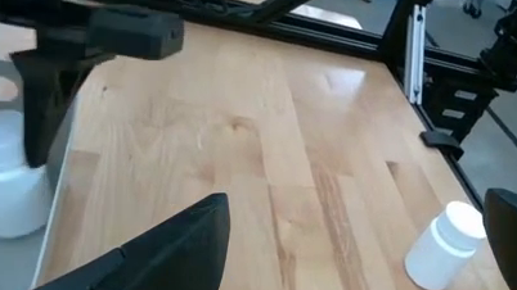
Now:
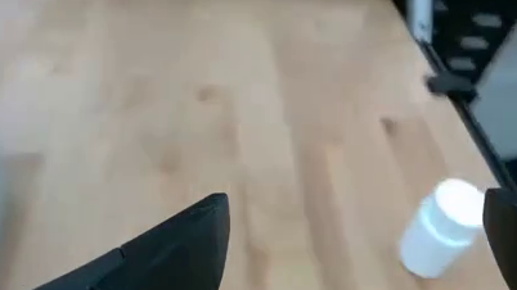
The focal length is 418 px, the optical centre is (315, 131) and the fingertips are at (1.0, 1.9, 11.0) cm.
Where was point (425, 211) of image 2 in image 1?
[434, 226]
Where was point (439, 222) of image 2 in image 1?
[447, 234]
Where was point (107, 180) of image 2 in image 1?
[154, 181]
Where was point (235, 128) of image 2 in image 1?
[262, 153]
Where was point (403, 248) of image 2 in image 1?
[409, 265]
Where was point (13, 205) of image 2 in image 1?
[72, 193]
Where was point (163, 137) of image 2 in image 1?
[200, 153]
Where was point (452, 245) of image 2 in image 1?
[458, 255]
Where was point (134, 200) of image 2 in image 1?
[178, 200]
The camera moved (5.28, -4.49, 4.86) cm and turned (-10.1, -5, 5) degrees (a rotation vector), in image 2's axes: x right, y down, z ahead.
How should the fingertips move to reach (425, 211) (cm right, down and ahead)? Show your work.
Same point in image 1: (434, 226)
Lens distortion: small
Without the rotation = (434, 226) rotated by (10.1, 5, -5) degrees = (476, 140)
Disparity in y = 140 - 211 = -71 px
Pixels from centre = 140 - 131 = 9 px
Depth = (focal length * move down - pixels from centre * move ahead) / disparity = (418 * (-4.49) - 9 * 4.86) / (-71) = (-1876.82 - 43.74) / (-71) = -1920.56 / (-71) = 27.1 cm
Right of the camera = (x - centre x) * depth / focal length = (425 - 315) * 27.1 / 418 = 7.1 cm
Down from the camera = (y - centre y) * depth / focal length = (211 - 131) * 27.1 / 418 = 5.2 cm
From the fingertips = (right, down, depth) - fingertips = (7.1, 5.2, 27.1) - (1.0, 1.9, 11.0) = (6.1, 3.3, 16.1) cm
Would closing now pinch that exact spot? no
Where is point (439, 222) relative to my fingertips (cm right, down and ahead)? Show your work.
Same point in image 1: (447, 234)
Lens distortion: small
Without the rotation = (447, 234) rotated by (10.1, 5, -5) degrees = (490, 147)
Disparity in y = 147 - 222 = -75 px
Pixels from centre = 147 - 131 = 16 px
Depth = (focal length * move down - pixels from centre * move ahead) / disparity = (418 * (-4.49) - 16 * 4.86) / (-75) = (-1876.82 - 77.76) / (-75) = -1954.58 / (-75) = 26.1 cm
Right of the camera = (x - centre x) * depth / focal length = (439 - 315) * 26.1 / 418 = 7.7 cm
Down from the camera = (y - centre y) * depth / focal length = (222 - 131) * 26.1 / 418 = 5.7 cm
From the fingertips = (right, down, depth) - fingertips = (7.7, 5.7, 26.1) - (1.0, 1.9, 11.0) = (6.7, 3.8, 15.1) cm
Would closing now pinch that exact spot? no
